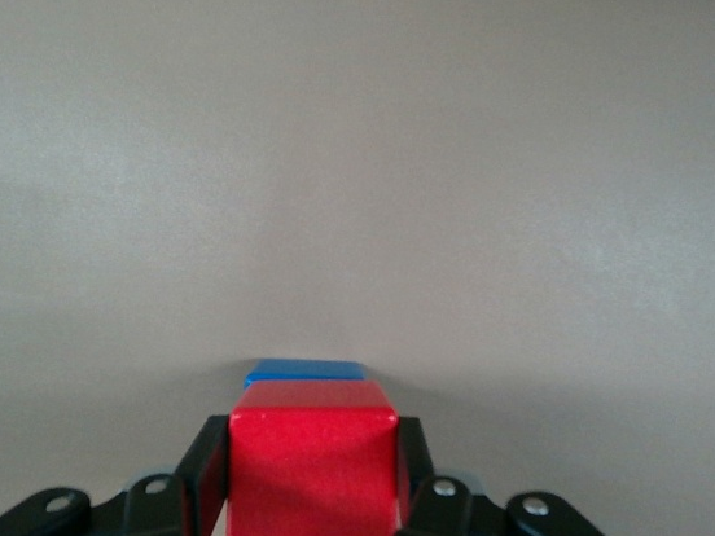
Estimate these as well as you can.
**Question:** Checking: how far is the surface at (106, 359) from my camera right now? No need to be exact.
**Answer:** The surface at (106, 359) sits about 0.24 m away.

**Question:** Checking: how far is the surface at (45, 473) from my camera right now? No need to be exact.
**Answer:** The surface at (45, 473) sits about 0.24 m away.

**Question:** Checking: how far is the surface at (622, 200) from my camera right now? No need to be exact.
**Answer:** The surface at (622, 200) sits about 0.26 m away.

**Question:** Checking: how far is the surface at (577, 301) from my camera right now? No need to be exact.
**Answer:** The surface at (577, 301) sits about 0.26 m away.

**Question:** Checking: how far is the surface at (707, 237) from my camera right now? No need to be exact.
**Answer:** The surface at (707, 237) sits about 0.26 m away.

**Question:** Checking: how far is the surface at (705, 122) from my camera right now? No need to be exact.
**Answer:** The surface at (705, 122) sits about 0.27 m away.

